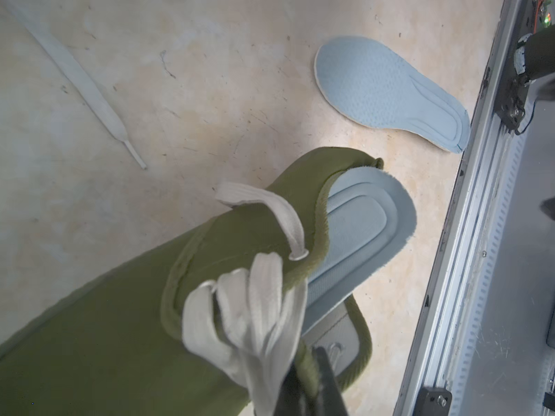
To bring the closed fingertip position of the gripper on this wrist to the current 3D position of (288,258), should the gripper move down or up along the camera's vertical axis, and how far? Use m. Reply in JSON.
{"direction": "up", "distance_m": 0.036}

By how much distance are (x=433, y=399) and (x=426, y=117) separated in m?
0.353

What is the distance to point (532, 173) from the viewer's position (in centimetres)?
37.8

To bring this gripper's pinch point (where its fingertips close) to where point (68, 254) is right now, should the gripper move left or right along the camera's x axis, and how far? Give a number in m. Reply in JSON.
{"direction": "left", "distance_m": 0.139}

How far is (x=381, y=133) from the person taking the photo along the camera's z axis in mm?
250

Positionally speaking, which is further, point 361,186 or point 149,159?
point 149,159

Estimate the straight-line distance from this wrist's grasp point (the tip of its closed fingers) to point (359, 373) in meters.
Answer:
0.041

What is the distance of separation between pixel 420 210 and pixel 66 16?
344 millimetres

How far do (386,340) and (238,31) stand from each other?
1.083ft

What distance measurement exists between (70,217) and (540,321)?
0.762 m

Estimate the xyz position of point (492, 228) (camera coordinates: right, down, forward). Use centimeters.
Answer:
(34.1, 3.0, 33.2)

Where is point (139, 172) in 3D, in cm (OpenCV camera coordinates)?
(-9.2, -2.2, 17.1)

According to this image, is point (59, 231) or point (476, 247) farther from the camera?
point (476, 247)

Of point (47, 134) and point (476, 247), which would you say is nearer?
point (47, 134)

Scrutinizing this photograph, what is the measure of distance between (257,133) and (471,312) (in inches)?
15.55

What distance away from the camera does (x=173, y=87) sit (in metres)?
0.177

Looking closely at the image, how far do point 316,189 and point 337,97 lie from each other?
0.132 metres

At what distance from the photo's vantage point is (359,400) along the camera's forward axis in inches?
9.87

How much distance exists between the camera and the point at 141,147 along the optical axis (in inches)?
6.74

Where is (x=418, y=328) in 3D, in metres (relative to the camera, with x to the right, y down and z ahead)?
(0.188, 0.151, 0.285)

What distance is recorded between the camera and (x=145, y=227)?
0.568 feet

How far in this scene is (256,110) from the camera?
0.198 metres

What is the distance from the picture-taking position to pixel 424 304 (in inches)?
11.29

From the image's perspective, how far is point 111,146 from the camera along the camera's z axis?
0.165 metres

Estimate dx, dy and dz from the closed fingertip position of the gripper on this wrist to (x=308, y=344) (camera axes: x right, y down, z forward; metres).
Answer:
(0.005, 0.009, 0.021)

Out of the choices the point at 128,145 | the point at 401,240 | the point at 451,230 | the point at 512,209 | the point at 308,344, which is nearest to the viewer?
the point at 308,344

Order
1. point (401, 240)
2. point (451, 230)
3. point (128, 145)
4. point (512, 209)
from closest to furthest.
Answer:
1. point (401, 240)
2. point (128, 145)
3. point (451, 230)
4. point (512, 209)
